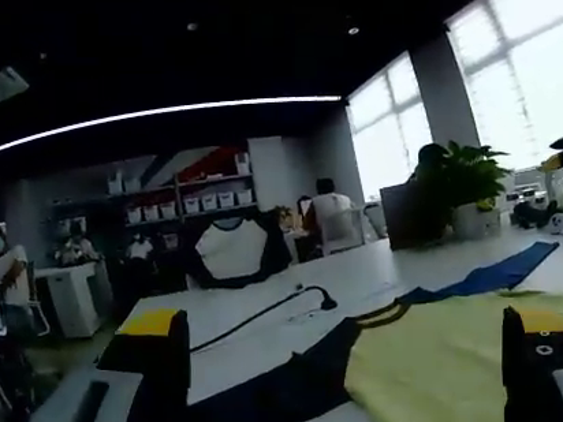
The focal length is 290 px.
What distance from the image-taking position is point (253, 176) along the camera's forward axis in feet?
17.612

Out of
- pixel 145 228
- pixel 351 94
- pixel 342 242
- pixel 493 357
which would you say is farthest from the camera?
pixel 145 228

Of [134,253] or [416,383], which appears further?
[134,253]

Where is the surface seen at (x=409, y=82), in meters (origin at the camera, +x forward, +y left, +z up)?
(3.040, -1.531, 1.597)

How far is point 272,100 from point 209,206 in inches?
87.17

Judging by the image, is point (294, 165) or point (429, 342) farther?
point (294, 165)

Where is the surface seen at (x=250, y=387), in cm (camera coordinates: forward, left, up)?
(35.2, 5.7, -24.7)

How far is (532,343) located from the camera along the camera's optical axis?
2.27 inches

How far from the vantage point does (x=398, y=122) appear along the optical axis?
11.185 ft

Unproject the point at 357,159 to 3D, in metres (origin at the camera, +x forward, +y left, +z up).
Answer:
(4.474, -1.216, 0.840)

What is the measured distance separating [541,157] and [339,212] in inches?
80.96

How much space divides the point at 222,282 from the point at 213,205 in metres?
4.121

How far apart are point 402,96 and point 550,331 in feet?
12.376

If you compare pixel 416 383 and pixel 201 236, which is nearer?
pixel 416 383

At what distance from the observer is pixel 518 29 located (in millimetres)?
1459

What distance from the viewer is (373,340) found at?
0.403 meters

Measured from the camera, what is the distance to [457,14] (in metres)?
1.969

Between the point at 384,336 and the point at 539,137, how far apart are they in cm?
245.0

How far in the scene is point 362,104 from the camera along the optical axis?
13.350 feet

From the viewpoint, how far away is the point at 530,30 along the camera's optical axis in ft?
4.426

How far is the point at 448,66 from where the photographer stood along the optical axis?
2.327 m

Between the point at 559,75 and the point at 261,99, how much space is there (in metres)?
3.564

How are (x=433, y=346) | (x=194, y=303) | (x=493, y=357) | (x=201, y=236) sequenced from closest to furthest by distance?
(x=493, y=357)
(x=433, y=346)
(x=194, y=303)
(x=201, y=236)
